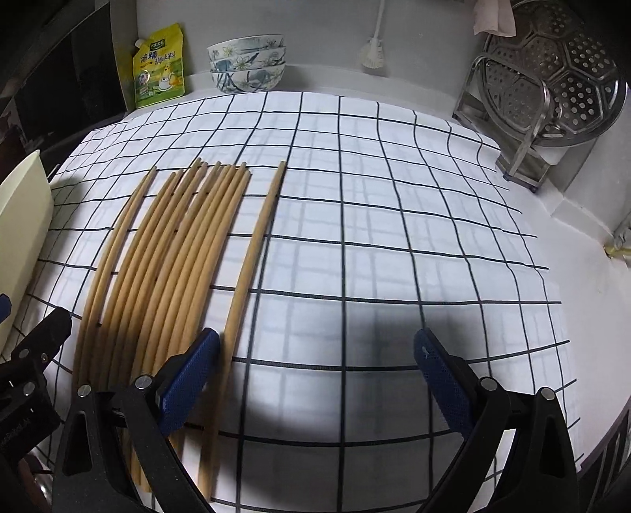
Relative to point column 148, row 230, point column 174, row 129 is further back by 0.09 m.
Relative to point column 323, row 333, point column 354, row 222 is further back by 0.04 m.
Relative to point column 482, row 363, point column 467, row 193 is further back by 0.09 m.
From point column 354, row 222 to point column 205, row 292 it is 0.11 m.
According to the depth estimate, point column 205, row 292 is 0.12 m from the camera.
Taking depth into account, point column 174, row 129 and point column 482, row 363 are 0.38 m apart.
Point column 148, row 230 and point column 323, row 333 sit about 0.14 m from each other.
